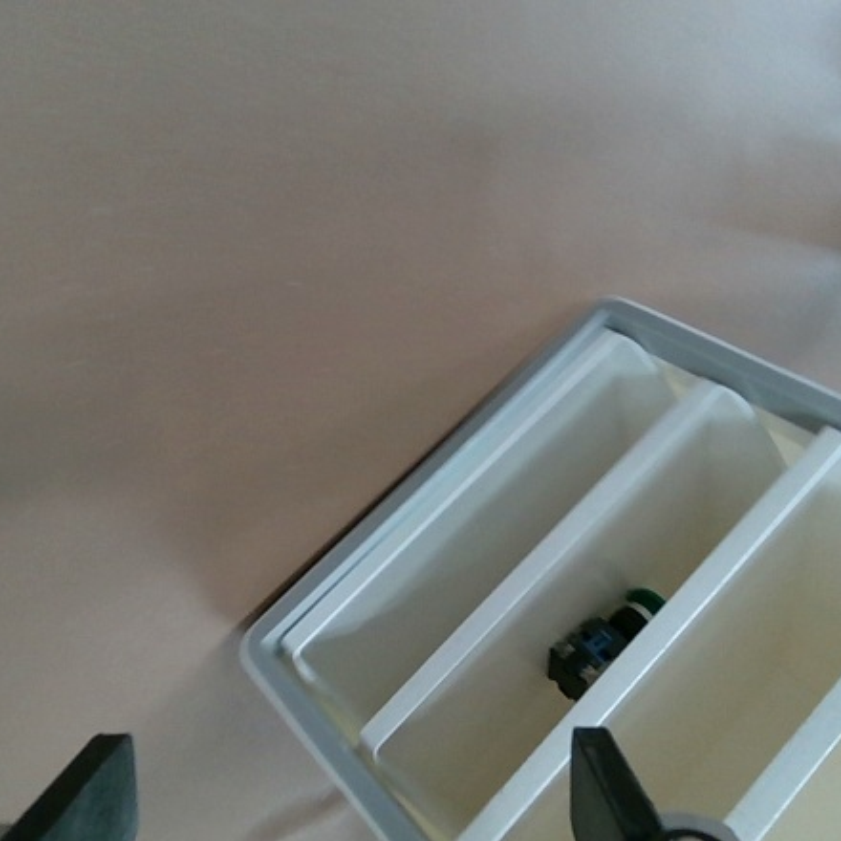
| the green-capped button at pixel (x=599, y=641) forward distance from tips along the tool axis | 26.7 cm. |
| the green-capped button at pixel (x=599, y=641) lateral offset relative to the gripper | Right: 12.5 cm. |
